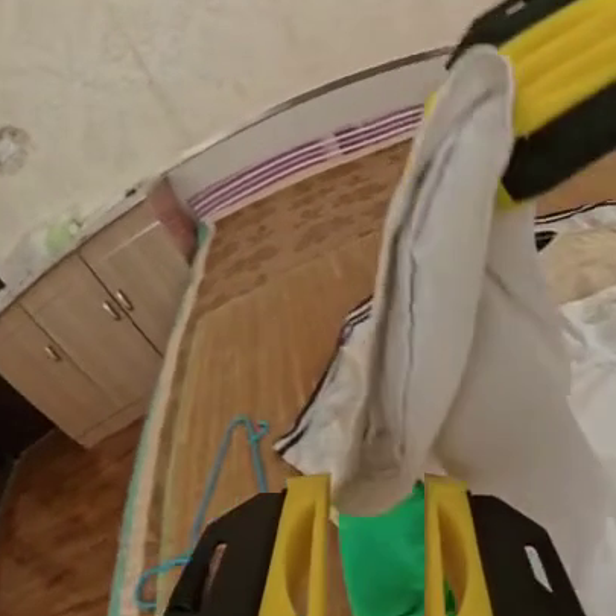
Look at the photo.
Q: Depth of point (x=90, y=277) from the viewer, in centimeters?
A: 157.1 cm
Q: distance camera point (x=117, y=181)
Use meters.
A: 1.798 m
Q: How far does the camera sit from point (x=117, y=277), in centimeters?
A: 158.6 cm
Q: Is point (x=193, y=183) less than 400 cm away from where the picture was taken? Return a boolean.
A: true
